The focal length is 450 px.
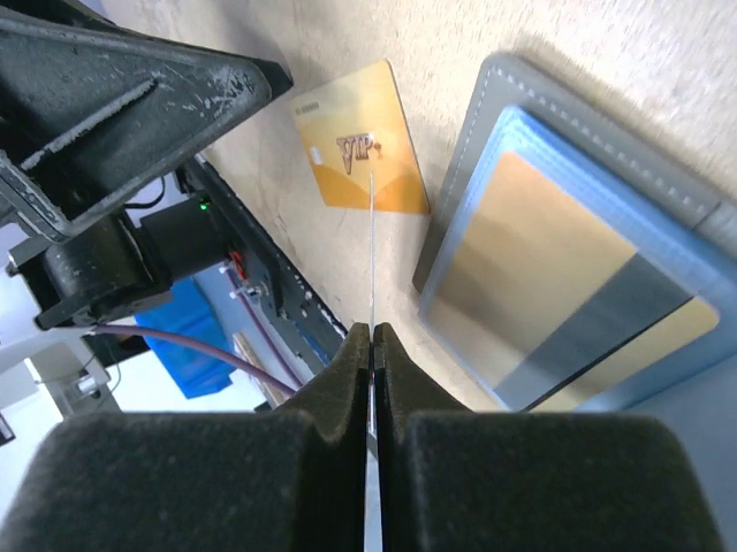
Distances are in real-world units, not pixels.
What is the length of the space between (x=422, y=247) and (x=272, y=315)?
0.272 metres

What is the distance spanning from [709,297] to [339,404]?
0.231ft

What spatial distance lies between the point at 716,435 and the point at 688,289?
0.031m

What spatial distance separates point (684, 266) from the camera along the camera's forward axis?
83 mm

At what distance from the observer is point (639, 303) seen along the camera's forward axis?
0.304 ft

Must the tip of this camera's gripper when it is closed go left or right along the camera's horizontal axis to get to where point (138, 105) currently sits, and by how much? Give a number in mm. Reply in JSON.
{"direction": "left", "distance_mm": 75}

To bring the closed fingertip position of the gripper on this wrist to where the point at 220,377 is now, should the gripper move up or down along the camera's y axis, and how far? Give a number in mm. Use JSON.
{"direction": "down", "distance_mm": 176}

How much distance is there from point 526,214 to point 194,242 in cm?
33.2

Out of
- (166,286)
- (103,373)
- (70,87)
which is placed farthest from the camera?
(103,373)

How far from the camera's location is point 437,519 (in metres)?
0.030

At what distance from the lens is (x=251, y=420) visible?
34mm

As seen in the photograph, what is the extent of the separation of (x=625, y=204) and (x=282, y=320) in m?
0.343

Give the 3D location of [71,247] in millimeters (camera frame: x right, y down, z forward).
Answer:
(-219, -25, 322)

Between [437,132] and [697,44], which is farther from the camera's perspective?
[437,132]

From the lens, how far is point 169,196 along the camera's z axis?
0.472 m

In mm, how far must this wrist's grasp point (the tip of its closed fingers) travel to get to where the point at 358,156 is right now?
76

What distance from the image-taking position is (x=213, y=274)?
0.616m

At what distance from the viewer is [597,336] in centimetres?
10.6

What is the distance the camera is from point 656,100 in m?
0.086

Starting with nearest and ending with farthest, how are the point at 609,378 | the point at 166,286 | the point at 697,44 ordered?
the point at 697,44 → the point at 609,378 → the point at 166,286

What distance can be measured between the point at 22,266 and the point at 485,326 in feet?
1.115

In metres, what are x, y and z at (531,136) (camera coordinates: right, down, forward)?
(0.033, -0.031, 0.096)

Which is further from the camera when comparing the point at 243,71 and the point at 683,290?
the point at 243,71

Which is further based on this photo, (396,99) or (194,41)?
(194,41)

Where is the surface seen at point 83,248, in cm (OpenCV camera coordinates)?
(-21.2, -2.4, 32.3)

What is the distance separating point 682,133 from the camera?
0.279 ft

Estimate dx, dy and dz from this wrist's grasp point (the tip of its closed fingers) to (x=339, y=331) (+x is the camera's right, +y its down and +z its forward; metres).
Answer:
(-0.024, 0.018, 0.157)
